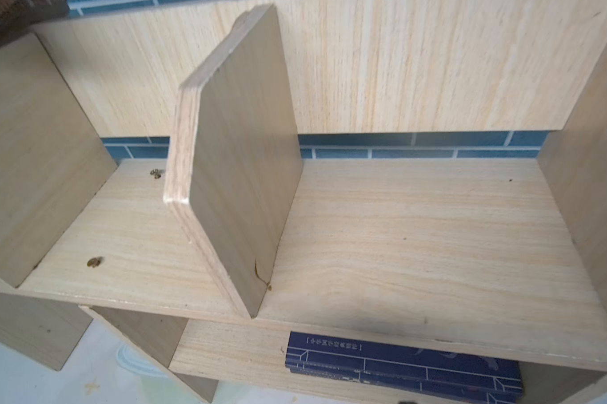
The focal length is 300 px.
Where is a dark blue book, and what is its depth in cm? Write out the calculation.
Pixel: (484, 373)
Opposite edges: (287, 348), (520, 379)
Size in pixels = √((520 - 287)² + (379 - 348)²) = 235 px
Physical size ≈ 19.0 cm
Distance = focal length · physical size / size in pixels = 300 · 19.0 / 235 = 24.3 cm
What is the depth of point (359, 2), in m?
0.173
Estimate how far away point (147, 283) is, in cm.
20.9
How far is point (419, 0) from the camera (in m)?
0.168
